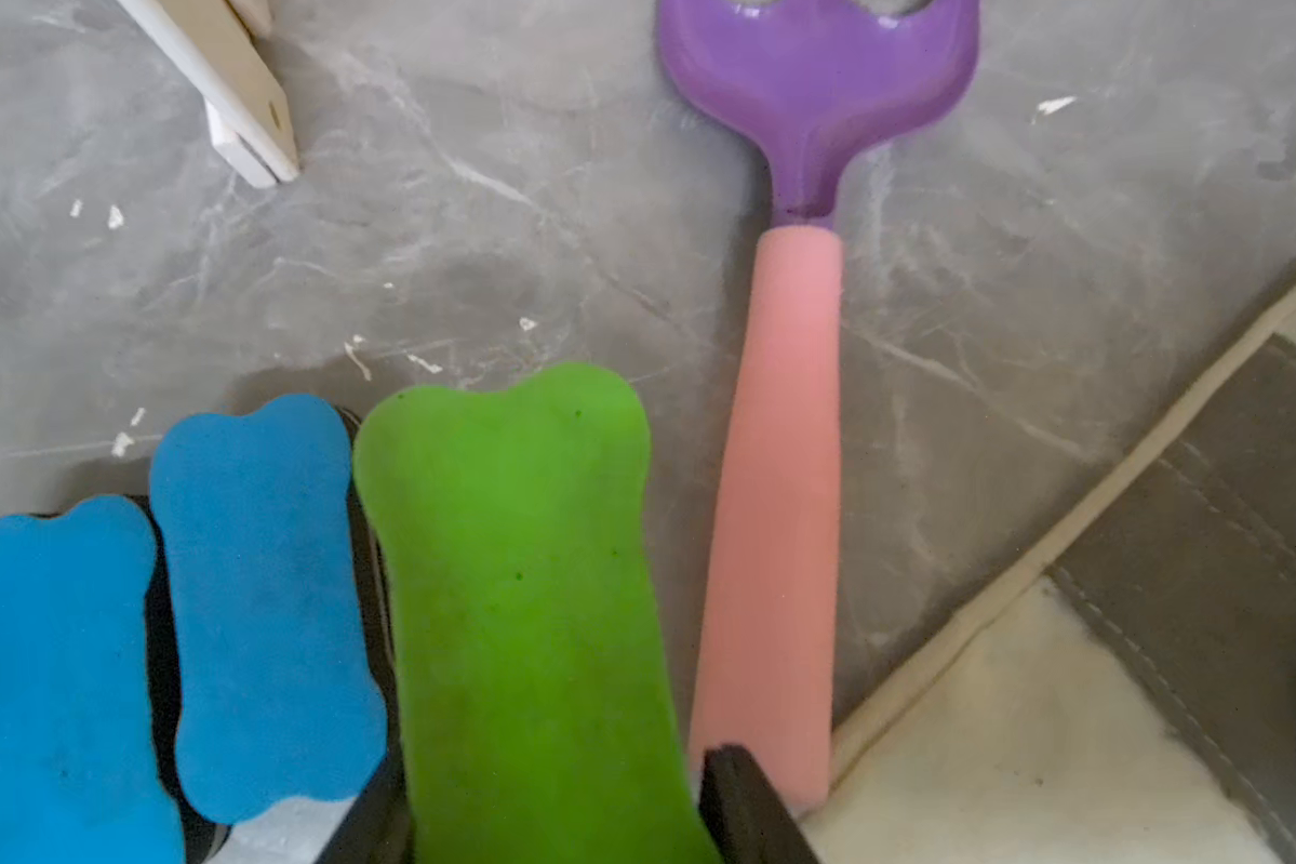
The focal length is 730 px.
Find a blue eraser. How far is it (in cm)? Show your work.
Location: (285, 722)
Opposite edges: (174, 621), (357, 597)
Span in the image = sqrt((357 - 174)^2 + (621 - 597)^2) = 185 px
True span: about 3.6 cm
Distance = focal length * true span / span in the image = 730 * 3.6 / 185 = 14.2 cm
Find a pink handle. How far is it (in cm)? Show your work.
Location: (767, 632)
Opposite edges: (715, 514), (838, 519)
Span in the image = sqrt((838 - 715)^2 + (519 - 514)^2) = 123 px
True span: about 2.3 cm
Distance = focal length * true span / span in the image = 730 * 2.3 / 123 = 13.7 cm
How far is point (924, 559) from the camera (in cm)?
15.5
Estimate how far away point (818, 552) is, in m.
0.139
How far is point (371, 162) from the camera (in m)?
0.172
